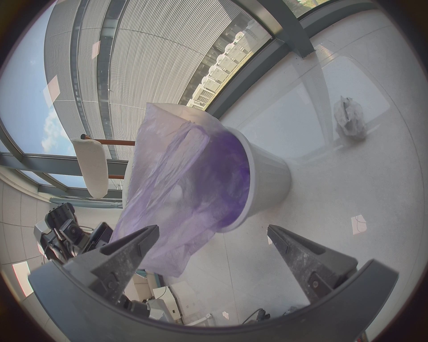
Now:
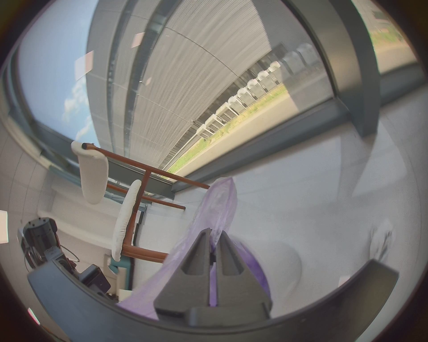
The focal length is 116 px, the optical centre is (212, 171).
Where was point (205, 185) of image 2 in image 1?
hidden
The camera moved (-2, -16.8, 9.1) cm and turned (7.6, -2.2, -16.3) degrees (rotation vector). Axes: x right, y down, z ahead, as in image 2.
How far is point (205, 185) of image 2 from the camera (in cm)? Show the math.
Match in image 1: hidden, so can't triangulate
Depth ≈ 69.4 cm
